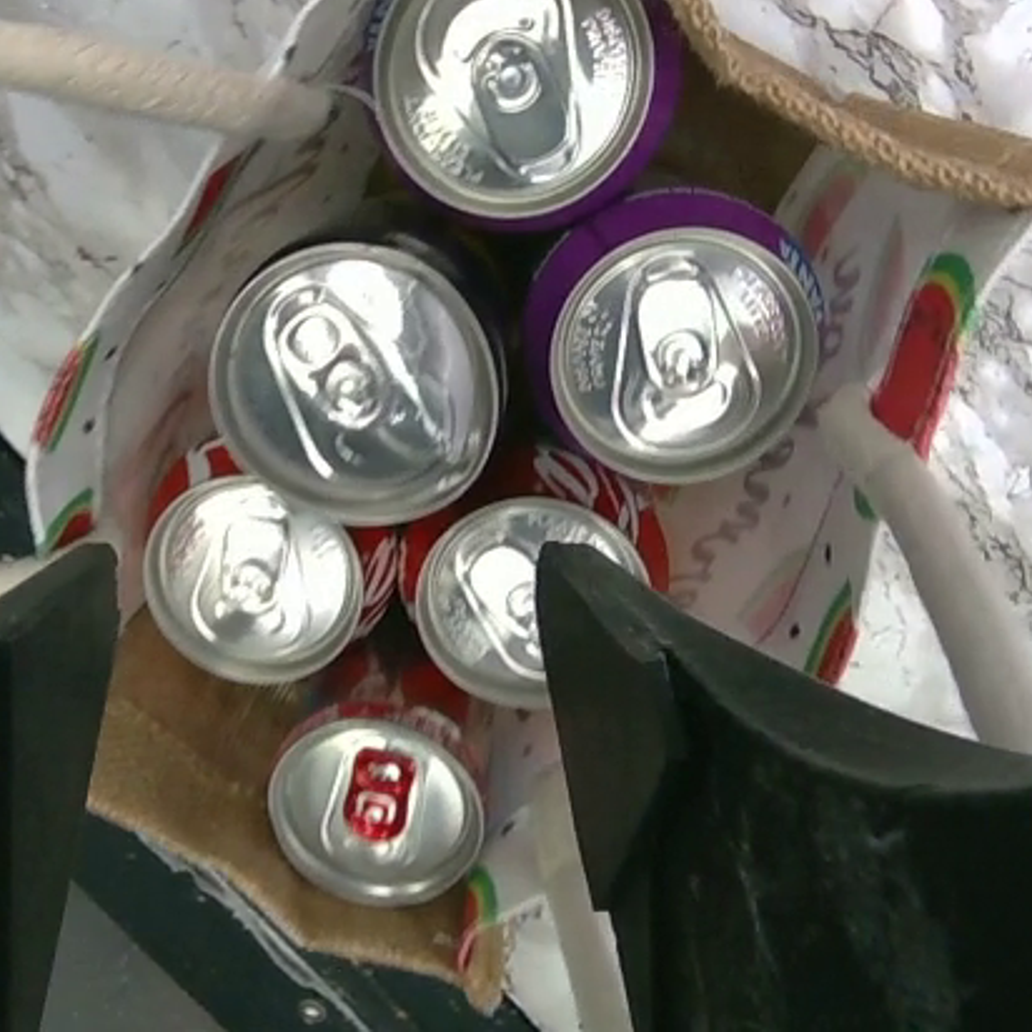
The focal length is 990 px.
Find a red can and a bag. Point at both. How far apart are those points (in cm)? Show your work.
Red can: pixel (376, 800), depth ≈ 22.9 cm
Bag: pixel (176, 750), depth ≈ 24.3 cm
Gap across the image ≈ 5.0 cm
Depth gap = 24.3 − 22.9 = 1.4 cm
Straight-line distance = √(gap across the image² + depth gap²) = √(5.0² + 1.4²) = 5.2 cm
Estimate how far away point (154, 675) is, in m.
0.26
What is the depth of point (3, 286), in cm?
34.8
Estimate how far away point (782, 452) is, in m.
0.22
